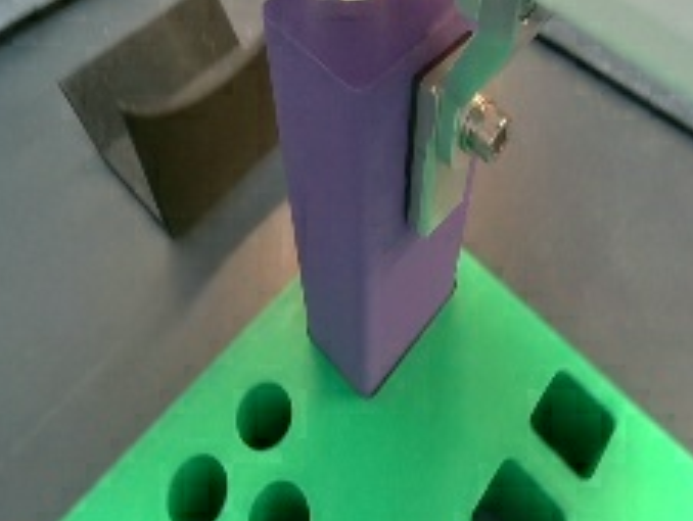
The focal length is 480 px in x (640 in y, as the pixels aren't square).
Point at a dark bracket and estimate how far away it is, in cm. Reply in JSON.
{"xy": [179, 108], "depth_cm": 25.6}
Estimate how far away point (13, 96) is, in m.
0.352
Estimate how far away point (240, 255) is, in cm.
28.7
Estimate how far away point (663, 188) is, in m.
0.310
